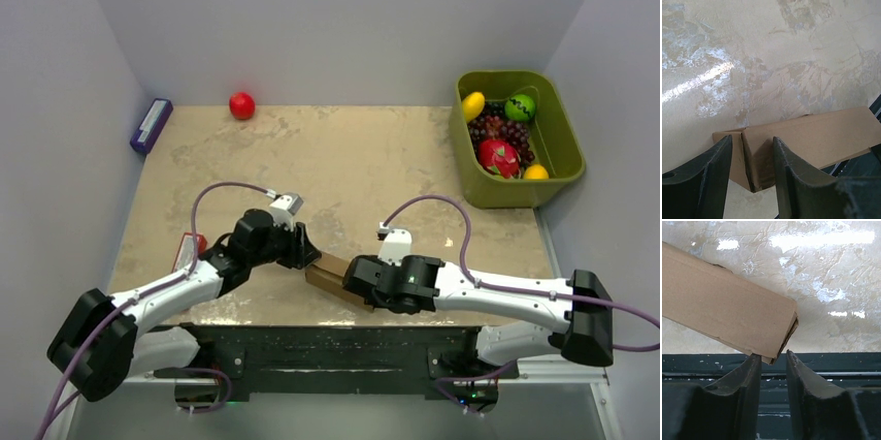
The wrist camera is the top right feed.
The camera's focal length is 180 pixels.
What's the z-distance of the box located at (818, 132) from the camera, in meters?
Approximately 0.181 m
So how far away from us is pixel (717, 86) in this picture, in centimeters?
Approximately 23.0 cm
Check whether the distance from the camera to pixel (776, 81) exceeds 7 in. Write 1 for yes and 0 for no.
1
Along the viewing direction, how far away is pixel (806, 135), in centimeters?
Approximately 17.2 cm
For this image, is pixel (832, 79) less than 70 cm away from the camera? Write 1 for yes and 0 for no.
1
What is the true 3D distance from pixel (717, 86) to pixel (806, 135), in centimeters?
Approximately 13.1 cm
